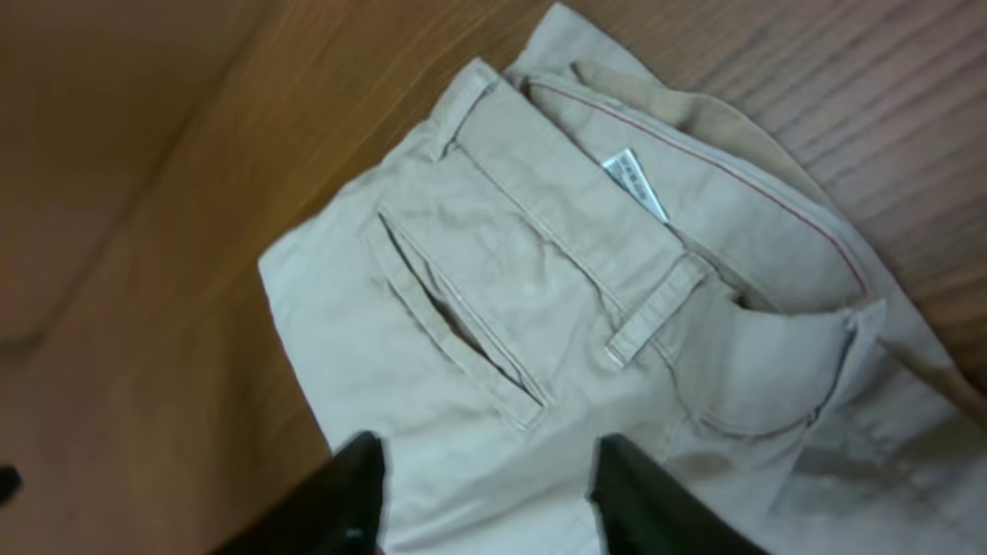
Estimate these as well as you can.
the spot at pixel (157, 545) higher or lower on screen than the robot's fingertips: Lower
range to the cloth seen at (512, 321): 243 mm
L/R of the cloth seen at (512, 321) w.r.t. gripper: Right
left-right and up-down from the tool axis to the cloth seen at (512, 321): Right 11 mm, then down 50 mm
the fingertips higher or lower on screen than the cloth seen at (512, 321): Lower
